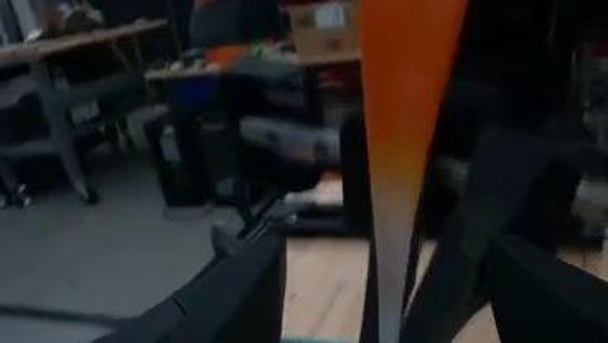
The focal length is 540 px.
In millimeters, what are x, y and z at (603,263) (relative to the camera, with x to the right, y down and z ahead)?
(319, 97, 542)

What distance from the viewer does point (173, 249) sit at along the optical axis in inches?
108.76

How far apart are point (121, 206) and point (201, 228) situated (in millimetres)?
800

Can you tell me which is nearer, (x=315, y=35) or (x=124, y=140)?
(x=315, y=35)

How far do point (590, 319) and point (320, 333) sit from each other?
0.481m

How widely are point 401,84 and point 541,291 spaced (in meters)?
0.042

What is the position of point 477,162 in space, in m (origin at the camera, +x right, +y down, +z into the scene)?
(0.051, -0.003, 0.154)

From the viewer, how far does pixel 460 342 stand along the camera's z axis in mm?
474

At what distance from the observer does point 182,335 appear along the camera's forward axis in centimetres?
6.5

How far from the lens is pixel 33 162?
3968 mm

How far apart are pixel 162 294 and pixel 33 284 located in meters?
0.765

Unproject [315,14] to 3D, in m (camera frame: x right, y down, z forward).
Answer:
(0.062, -0.787, 2.670)

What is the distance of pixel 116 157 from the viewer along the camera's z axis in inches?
175.25

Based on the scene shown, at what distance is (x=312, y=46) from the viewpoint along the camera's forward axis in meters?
2.733

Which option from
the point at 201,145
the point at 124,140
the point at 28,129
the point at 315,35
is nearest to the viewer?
the point at 315,35

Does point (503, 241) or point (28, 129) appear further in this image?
point (28, 129)

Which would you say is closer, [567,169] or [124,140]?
[567,169]

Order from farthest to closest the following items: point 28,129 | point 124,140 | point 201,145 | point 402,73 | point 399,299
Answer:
1. point 124,140
2. point 28,129
3. point 201,145
4. point 399,299
5. point 402,73

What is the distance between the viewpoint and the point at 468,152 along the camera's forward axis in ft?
0.574

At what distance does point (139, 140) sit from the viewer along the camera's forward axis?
470.5cm

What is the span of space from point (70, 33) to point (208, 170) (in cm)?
167.4

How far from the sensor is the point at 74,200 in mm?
3744

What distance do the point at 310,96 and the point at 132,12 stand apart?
194.64 inches
